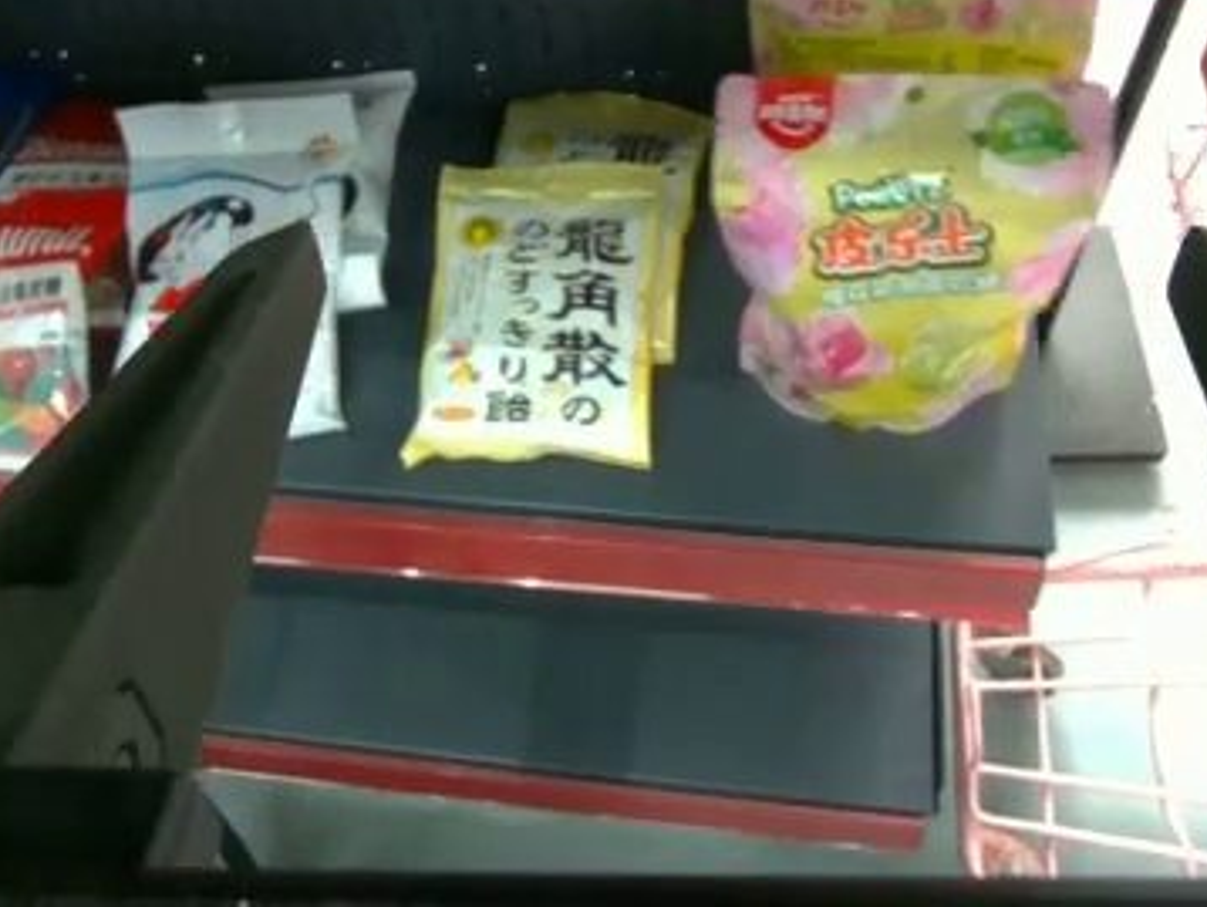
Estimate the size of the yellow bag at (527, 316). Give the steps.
Actual span ≈ 12.6 cm
Edge pixels: (428, 310), (650, 324)
Span in the image = √((650 - 428)² + (324 - 310)²) = 222 px
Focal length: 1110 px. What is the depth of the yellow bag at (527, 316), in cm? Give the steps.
Distance = focal length × actual span / span in the image = 1110 × 12.6 / 222 = 63.0 cm
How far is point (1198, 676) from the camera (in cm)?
93.7
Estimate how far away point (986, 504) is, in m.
0.593
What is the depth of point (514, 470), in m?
0.595
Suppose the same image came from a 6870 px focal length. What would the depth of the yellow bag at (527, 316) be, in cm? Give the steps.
Distance = focal length × actual span / span in the image = 6870 × 12.6 / 222 = 389.9 cm
